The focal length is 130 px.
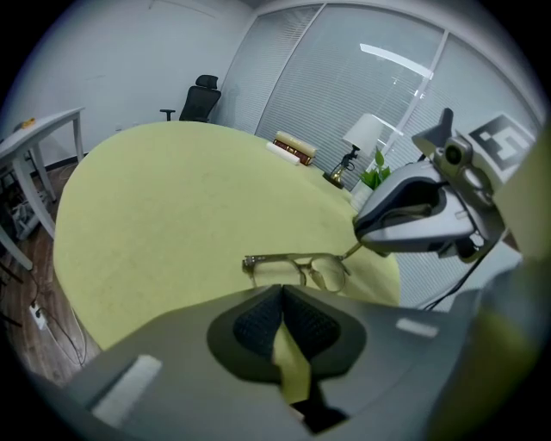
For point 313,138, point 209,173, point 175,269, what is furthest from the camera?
point 313,138

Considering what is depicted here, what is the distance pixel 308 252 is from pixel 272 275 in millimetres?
68

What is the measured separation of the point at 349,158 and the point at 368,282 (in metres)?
0.603

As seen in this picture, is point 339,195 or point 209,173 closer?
point 209,173

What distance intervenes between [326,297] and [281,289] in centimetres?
4.2

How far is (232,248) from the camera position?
0.132 meters

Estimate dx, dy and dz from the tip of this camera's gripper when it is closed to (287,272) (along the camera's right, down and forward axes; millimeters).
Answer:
(2, 6, 29)

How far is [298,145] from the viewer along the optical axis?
0.608 m

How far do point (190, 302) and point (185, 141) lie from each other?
39.1 cm

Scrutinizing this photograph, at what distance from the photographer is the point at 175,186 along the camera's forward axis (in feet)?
0.508

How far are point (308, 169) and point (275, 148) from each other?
0.191m

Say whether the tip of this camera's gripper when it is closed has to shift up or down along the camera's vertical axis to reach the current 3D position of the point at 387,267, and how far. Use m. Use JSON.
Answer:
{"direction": "down", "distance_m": 0.065}

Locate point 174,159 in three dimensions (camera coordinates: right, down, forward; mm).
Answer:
(-204, -117, 200)

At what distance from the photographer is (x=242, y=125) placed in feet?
4.202

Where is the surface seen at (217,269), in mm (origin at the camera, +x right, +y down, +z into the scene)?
(-57, 46, 109)

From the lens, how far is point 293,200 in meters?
0.271

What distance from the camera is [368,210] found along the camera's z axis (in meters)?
0.111

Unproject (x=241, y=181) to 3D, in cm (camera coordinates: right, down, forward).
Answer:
(-7.2, -7.4, 23.9)

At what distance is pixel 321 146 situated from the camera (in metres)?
0.872

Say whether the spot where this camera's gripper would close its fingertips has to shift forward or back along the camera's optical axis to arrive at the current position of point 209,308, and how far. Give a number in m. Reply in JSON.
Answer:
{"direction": "back", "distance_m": 0.052}

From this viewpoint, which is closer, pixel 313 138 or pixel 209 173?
pixel 209 173

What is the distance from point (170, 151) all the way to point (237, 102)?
1.671 meters

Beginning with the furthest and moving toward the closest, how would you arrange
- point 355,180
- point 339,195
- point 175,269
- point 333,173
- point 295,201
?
point 355,180 > point 333,173 > point 339,195 > point 295,201 > point 175,269

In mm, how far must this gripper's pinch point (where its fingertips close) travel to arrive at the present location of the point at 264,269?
30

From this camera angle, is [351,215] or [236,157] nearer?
[236,157]

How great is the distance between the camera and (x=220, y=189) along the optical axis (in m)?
0.195

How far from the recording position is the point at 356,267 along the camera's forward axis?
0.200m
